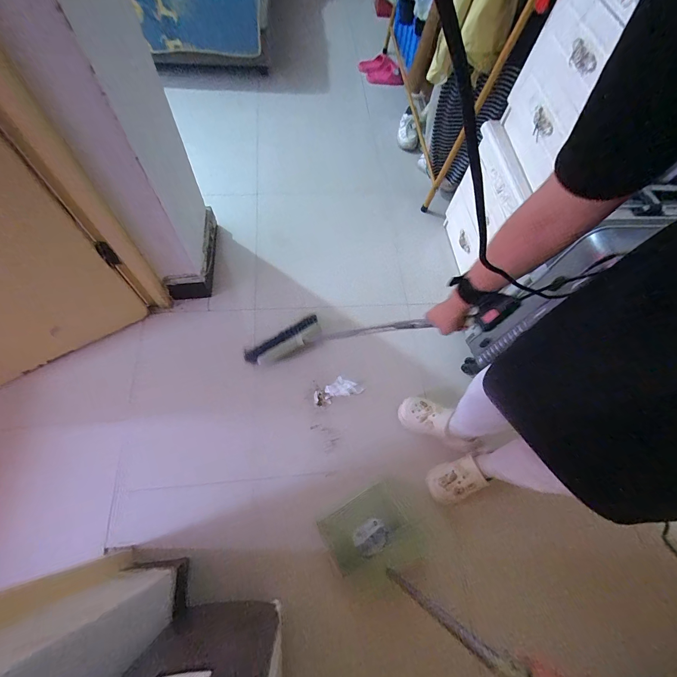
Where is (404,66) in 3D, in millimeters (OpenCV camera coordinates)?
(345, -1420, 1725)

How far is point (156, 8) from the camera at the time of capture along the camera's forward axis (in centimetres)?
141.2

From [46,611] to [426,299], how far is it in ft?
4.254

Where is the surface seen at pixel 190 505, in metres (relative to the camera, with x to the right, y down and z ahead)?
(-0.419, 0.475, 0.940)

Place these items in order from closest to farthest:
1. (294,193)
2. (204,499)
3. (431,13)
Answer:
1. (204,499)
2. (431,13)
3. (294,193)

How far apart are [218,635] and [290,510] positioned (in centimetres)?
30.7

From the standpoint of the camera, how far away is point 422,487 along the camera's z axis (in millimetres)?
1021

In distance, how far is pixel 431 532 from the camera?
965 mm

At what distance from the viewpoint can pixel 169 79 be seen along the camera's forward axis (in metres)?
1.709

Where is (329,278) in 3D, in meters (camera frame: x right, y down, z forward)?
(-0.041, -0.263, 1.459)

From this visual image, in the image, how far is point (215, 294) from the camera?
126.1cm

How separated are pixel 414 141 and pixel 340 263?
713 millimetres

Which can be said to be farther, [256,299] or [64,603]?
[256,299]

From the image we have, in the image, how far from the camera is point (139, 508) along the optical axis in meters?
0.921

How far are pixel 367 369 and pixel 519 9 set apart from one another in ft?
3.674

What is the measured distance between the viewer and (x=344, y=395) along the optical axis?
44.99 inches

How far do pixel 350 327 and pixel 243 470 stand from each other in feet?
1.982

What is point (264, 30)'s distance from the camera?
1.526 meters

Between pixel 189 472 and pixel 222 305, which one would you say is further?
pixel 222 305

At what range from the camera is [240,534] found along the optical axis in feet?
3.006

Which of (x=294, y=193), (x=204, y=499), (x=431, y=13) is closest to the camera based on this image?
(x=204, y=499)

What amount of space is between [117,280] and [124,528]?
71.7 centimetres
